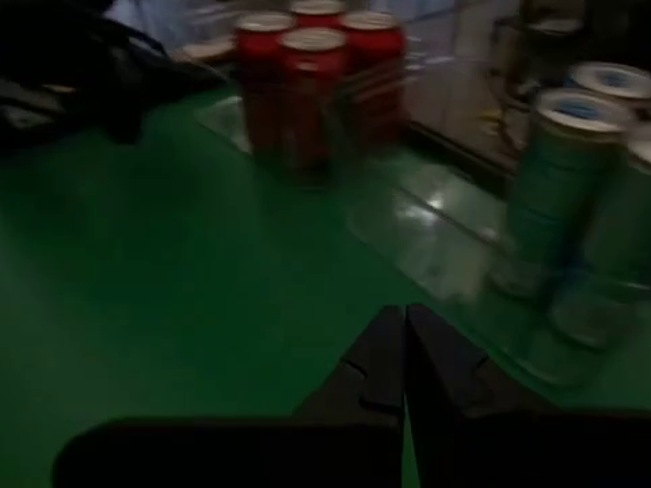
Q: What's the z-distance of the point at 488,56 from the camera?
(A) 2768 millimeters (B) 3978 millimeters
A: A
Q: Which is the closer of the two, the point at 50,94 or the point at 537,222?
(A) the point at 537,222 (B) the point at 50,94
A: A
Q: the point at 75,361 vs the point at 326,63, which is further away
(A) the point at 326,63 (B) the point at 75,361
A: A
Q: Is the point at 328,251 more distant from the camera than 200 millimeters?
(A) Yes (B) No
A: A
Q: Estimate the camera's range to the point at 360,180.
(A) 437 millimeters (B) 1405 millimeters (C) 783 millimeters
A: A
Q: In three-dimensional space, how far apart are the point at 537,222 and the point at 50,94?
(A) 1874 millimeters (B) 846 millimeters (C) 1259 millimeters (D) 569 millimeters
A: D
